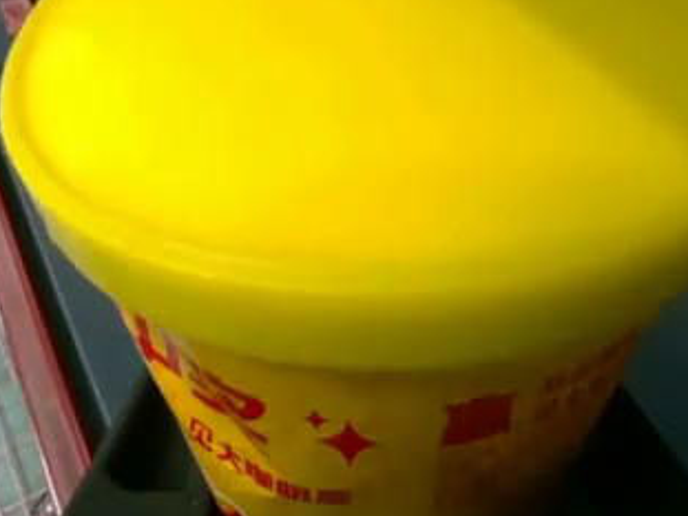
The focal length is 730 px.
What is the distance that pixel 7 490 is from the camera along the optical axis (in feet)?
3.879

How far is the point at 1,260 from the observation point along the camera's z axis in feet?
1.128

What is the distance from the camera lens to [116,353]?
295 mm

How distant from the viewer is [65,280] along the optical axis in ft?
1.057

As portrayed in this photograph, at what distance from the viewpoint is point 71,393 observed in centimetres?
29.2

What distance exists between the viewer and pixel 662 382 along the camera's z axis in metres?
0.306

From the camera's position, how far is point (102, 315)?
30.7 centimetres

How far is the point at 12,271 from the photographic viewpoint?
329 millimetres
